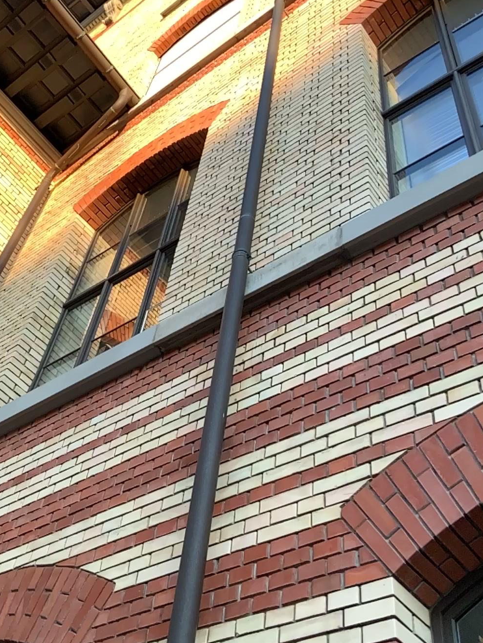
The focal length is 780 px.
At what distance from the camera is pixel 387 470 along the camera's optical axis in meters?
2.90

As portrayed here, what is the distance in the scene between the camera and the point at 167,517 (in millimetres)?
3517

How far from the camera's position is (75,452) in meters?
4.50

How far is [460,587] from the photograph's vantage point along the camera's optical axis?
269 centimetres

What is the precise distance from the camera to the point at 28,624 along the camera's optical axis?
3.69 metres

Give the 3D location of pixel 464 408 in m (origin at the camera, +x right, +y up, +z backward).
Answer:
(0.81, -0.31, -2.87)

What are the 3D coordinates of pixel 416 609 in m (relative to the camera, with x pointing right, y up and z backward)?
(0.56, -0.93, -2.54)

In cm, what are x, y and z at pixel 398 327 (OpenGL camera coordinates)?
(68, -3, -342)

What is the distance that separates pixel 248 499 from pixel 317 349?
2.66 ft

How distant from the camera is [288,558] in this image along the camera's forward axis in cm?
290

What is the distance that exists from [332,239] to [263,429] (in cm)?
115

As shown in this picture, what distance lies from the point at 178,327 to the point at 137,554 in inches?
60.5

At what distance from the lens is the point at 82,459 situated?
438 cm

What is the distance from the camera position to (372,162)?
4.75 meters

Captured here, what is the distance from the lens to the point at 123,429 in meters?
4.30
